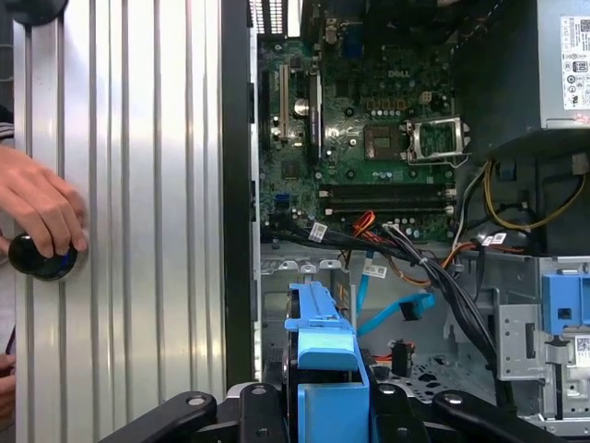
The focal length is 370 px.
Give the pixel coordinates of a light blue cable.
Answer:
(388, 311)

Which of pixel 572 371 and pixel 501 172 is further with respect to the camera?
pixel 501 172

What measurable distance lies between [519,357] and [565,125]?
0.640 feet

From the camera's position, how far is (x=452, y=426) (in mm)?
103

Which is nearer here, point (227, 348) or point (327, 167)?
point (227, 348)

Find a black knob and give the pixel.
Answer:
[36, 257]

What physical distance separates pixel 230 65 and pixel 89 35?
0.976ft

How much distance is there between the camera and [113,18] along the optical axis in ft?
1.502

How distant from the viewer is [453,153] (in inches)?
16.47

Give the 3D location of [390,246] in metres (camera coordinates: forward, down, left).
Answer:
(0.382, 0.022, -0.102)

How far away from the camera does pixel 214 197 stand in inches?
17.95

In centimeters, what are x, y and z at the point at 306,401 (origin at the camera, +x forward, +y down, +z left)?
(10.7, 5.2, -0.4)

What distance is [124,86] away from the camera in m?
0.455

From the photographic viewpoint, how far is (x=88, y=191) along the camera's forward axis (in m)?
0.450

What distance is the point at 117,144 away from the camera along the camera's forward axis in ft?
1.483

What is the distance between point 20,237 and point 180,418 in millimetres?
407

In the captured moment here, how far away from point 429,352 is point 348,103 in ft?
1.051

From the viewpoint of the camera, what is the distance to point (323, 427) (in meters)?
0.105

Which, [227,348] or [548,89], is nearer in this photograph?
[227,348]
